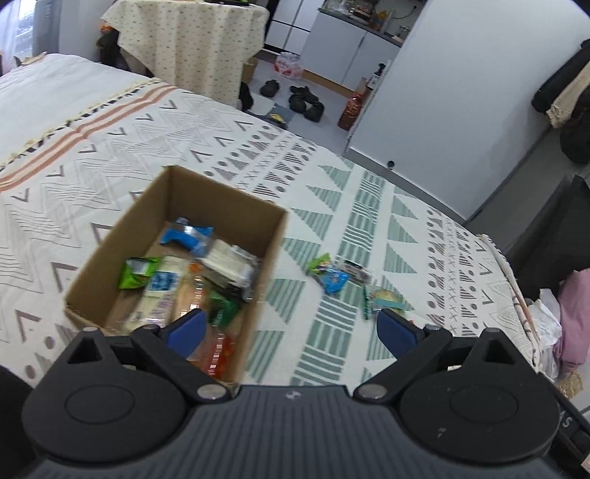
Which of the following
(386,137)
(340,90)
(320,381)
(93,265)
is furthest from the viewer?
(340,90)

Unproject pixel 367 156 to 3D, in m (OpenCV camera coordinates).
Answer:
(0.452, -0.536, 1.557)

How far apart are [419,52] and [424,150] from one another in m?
0.580

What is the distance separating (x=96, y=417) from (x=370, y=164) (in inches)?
65.52

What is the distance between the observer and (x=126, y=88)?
21.33 inches

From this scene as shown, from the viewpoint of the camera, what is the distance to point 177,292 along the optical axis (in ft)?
0.798

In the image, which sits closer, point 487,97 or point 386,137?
point 487,97

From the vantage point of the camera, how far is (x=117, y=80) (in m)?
0.557

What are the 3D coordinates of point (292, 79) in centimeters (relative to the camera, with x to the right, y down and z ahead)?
(0.2, -150.4, 216.0)

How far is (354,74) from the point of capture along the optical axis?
2178 mm

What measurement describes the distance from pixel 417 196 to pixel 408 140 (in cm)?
34.7

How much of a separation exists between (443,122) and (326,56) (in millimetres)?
1528

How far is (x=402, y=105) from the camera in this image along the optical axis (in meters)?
1.284

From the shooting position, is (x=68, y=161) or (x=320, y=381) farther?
(x=68, y=161)

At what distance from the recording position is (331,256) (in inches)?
16.60

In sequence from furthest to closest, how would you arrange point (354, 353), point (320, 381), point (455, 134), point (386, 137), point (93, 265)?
point (386, 137) → point (455, 134) → point (354, 353) → point (320, 381) → point (93, 265)

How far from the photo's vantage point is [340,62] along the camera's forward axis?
2.140 m

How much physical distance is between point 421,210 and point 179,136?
55.9 cm

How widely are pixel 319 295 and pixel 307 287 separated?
0.019 metres

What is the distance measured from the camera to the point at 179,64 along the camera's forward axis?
26.41 inches

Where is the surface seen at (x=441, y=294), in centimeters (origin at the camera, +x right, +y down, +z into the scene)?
(27.4, 9.2, 44.7)

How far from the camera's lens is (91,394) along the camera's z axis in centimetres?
4.7

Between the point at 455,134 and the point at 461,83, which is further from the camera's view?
the point at 455,134
